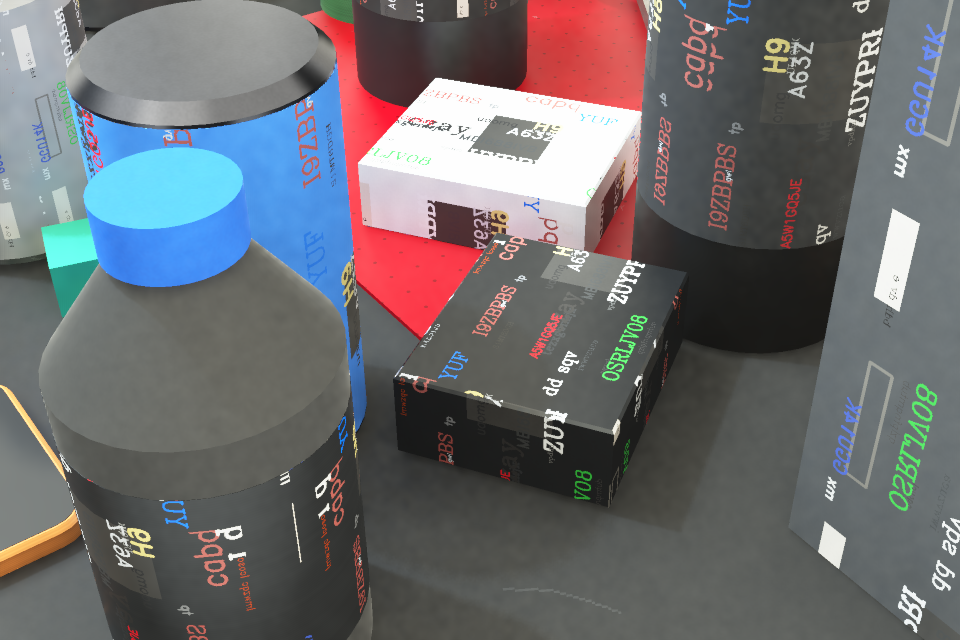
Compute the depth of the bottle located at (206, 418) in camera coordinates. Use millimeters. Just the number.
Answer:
242
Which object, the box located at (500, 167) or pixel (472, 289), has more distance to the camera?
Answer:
box located at (500, 167)
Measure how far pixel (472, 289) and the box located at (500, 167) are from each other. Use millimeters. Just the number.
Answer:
75
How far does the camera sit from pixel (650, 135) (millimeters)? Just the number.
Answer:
388
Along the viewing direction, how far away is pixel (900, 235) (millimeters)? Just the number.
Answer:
274
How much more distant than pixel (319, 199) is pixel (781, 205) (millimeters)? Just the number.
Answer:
54
